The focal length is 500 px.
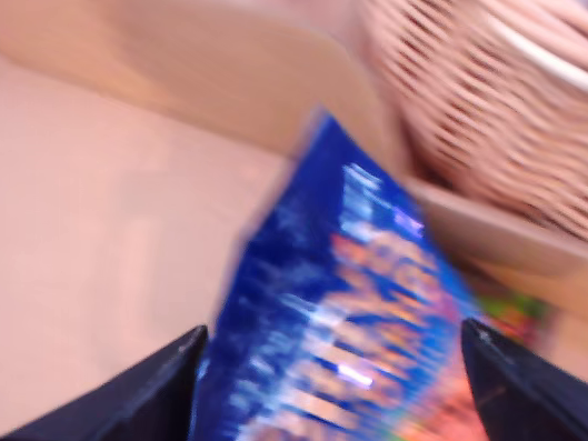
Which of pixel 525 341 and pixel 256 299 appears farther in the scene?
pixel 525 341

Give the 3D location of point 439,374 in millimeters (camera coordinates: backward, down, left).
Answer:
(-136, 43, -40)

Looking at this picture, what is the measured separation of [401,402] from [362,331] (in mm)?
22

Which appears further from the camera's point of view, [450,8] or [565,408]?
[450,8]

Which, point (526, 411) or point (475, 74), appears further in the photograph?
point (475, 74)

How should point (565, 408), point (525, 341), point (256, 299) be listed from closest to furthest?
1. point (565, 408)
2. point (256, 299)
3. point (525, 341)

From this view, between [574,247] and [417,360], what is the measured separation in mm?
66

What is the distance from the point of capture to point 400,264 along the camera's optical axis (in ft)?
0.453

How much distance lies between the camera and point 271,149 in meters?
0.220

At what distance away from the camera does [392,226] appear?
0.139 m

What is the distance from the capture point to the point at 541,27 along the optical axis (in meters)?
0.113

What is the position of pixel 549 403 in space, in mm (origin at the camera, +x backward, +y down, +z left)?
(-87, 32, -45)

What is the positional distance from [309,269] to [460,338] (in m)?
0.045

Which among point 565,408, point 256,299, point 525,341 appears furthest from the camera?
point 525,341

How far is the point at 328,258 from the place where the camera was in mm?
134

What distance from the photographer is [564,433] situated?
83 millimetres

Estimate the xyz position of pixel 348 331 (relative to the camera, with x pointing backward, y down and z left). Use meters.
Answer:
(-0.134, 0.030, -0.015)

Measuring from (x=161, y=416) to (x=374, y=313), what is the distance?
0.060m

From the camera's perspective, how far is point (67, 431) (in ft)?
0.270

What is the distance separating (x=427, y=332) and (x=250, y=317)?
5.0 cm

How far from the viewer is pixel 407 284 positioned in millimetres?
138

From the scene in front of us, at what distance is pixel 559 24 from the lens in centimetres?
11.2

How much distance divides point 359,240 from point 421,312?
2.6cm
